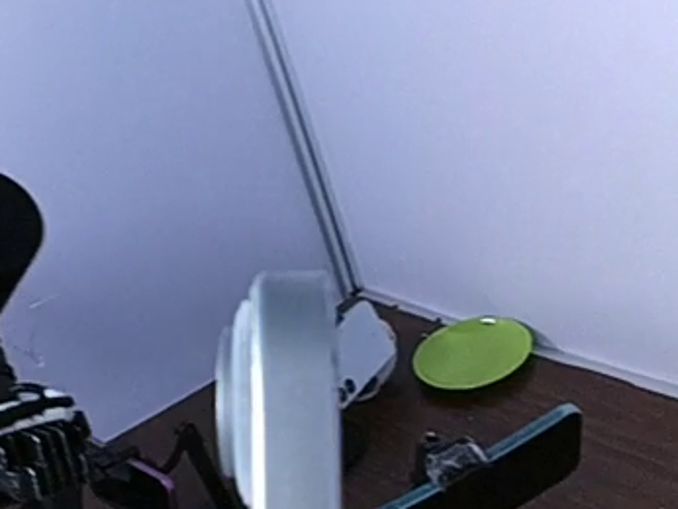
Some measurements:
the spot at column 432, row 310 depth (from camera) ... 100.0 cm.
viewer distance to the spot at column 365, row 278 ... 112.3 cm.
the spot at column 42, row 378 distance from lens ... 87.0 cm.
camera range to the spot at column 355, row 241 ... 109.1 cm.
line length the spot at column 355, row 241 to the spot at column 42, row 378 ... 53.6 cm.
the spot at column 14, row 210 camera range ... 28.3 cm.
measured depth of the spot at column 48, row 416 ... 23.4 cm.
